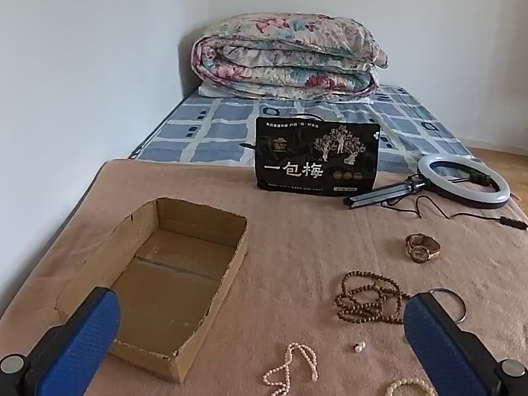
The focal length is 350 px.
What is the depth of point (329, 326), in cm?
41.2
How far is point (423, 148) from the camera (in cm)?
95.6
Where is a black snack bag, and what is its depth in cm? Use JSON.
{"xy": [298, 155], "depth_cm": 65.2}
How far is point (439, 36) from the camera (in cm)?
150.8
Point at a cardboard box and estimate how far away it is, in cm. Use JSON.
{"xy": [171, 262], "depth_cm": 49.8}
